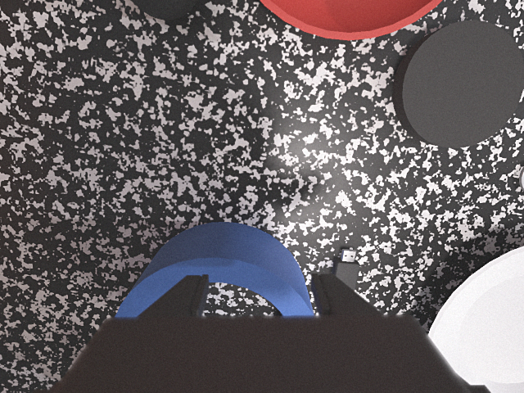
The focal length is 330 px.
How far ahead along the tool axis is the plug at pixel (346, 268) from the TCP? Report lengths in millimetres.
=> 58 millimetres
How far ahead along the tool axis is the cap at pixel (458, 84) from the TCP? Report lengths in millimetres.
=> 53 millimetres
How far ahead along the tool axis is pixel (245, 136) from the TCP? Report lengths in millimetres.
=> 66 millimetres
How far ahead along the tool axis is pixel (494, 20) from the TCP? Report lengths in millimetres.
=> 66 millimetres
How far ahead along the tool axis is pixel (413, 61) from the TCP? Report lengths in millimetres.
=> 53 millimetres
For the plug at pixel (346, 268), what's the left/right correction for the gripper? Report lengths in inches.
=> right: 2.0 inches
